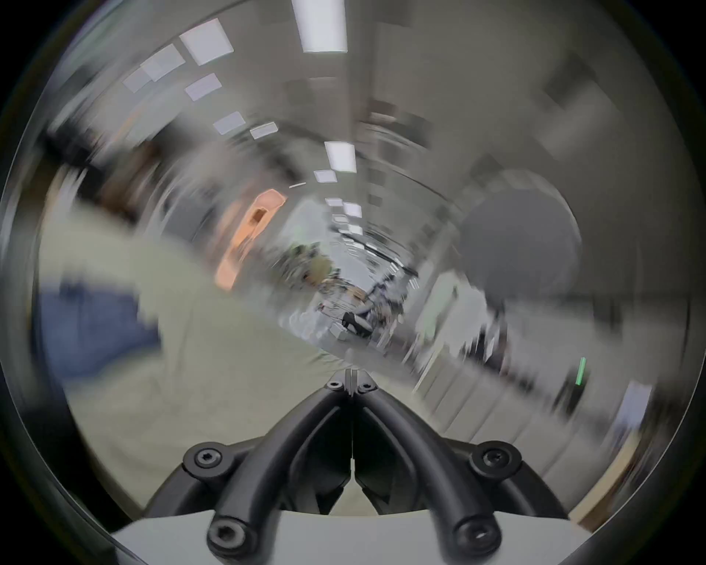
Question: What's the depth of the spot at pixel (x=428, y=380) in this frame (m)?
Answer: About 1.098 m.

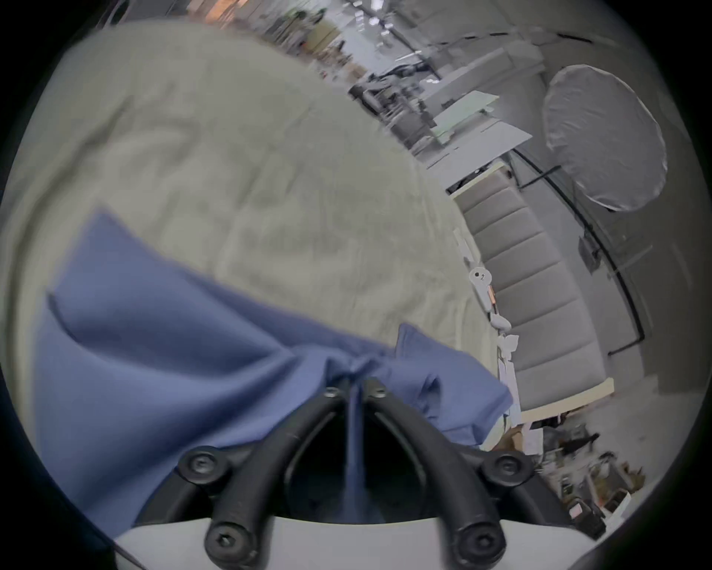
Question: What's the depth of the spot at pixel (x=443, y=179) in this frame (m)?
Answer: About 2.521 m.

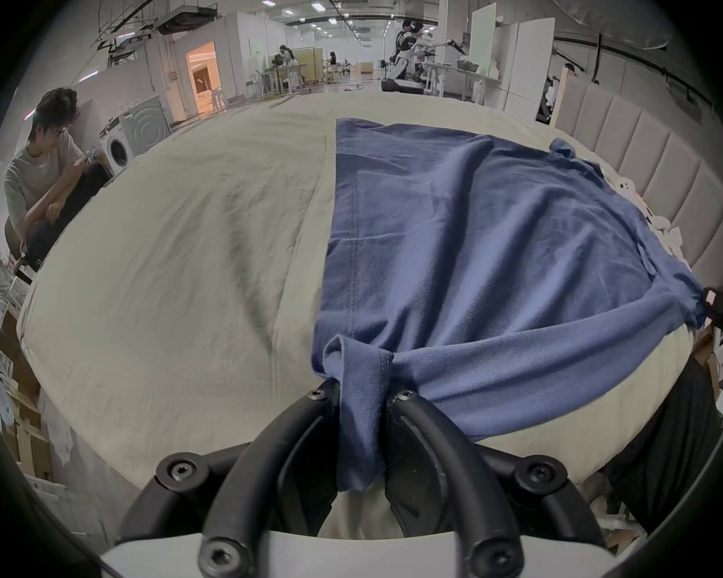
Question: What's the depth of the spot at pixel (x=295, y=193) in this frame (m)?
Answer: About 0.194 m.

